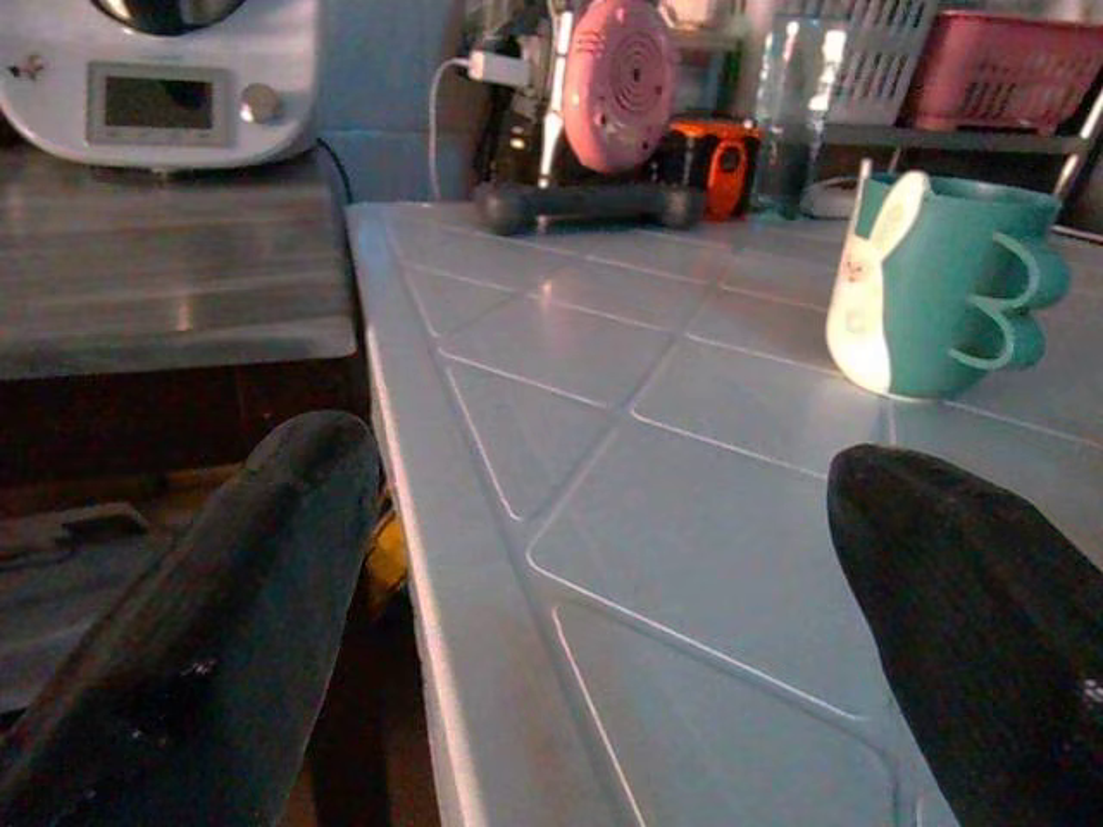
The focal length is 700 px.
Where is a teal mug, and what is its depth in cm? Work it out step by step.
Position in the image: (948, 266)
Edge pixels: (837, 272), (1043, 307)
Apparent size = sqrt((1043 - 837)**2 + (307 - 272)**2) = 209 px
Real size ~ 8.8 cm
Distance = focal length * real size / apparent size = 700 * 8.8 / 209 = 29.5 cm
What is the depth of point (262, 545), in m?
0.07
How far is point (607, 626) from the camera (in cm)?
19.1
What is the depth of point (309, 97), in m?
0.68
